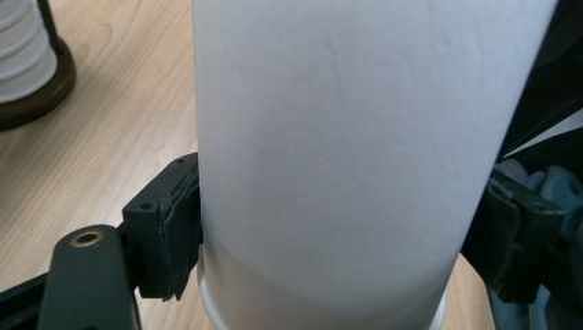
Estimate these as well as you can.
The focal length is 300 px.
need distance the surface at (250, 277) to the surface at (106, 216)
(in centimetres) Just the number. 15.0
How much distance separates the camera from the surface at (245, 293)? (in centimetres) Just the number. 6.6
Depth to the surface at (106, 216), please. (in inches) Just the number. 6.9
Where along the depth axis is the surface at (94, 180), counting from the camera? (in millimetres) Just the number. 184
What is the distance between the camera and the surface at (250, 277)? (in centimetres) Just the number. 6.3
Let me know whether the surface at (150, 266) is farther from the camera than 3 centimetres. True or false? True.
